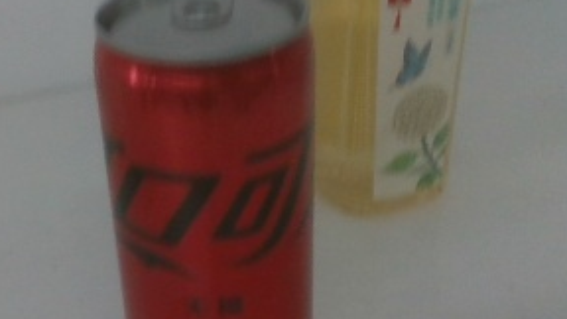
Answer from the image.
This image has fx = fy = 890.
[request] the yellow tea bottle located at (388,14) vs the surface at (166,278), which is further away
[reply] Probably the yellow tea bottle located at (388,14).
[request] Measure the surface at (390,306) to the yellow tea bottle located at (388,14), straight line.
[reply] Best guess: 4.5 inches.
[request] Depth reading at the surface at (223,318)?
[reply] It's 8.9 inches away.
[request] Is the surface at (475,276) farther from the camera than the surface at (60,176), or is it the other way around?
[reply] Looks like the surface at (60,176).
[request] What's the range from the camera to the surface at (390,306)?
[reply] 14.0 inches from the camera.
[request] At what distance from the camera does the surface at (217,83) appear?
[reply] Looks like 7.6 inches.
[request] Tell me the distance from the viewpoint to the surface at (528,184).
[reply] I'd say 17.2 inches.
